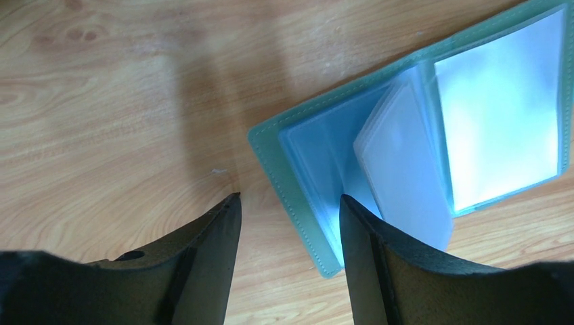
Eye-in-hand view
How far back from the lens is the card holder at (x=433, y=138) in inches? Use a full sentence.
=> Along the camera's viewing axis, the card holder at (x=433, y=138) is 5.9 inches out.
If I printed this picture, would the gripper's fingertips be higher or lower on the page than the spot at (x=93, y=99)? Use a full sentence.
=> In the picture, the gripper's fingertips appear lower than the spot at (x=93, y=99).
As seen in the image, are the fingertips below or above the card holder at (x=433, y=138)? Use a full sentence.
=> The fingertips appear below the card holder at (x=433, y=138) in the image.
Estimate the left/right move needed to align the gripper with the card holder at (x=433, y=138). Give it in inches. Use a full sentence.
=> To be in line with the card holder at (x=433, y=138), the fingertips should slide 2.9 inches to the right.
